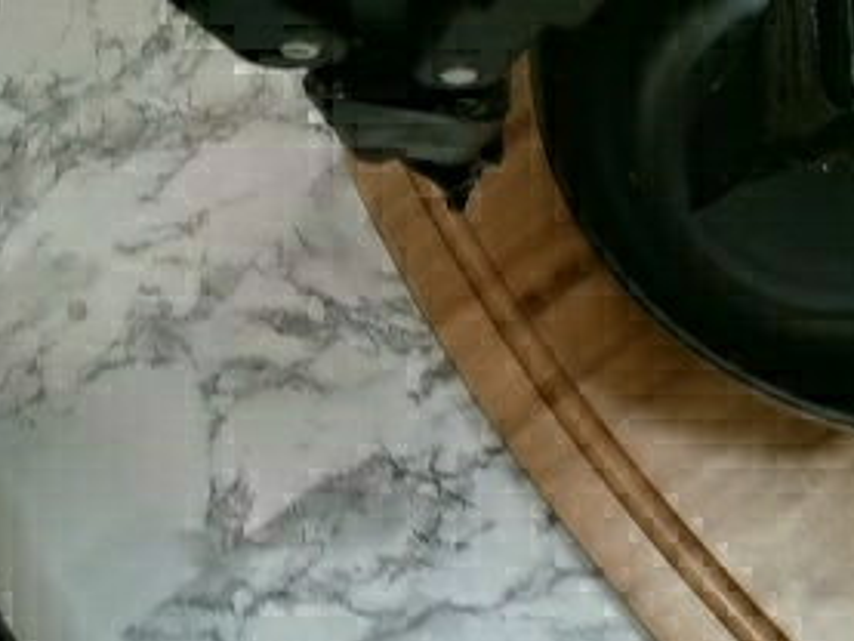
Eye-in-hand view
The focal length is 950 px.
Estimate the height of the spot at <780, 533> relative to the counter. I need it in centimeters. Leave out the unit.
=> 1.6
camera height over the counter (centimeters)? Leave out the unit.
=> 27.9
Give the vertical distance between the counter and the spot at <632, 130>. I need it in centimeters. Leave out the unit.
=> 2.9
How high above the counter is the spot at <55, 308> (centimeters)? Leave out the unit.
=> 0.0
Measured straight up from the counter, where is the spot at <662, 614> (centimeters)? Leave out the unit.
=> 1.6
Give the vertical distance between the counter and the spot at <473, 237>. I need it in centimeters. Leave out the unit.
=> 1.8
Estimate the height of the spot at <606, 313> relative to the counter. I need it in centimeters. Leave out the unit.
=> 1.7
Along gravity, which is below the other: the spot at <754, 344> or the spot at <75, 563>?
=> spot at <75, 563>
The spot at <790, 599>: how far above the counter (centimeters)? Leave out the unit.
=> 1.6
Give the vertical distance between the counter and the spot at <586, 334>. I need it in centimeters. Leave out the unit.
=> 1.7
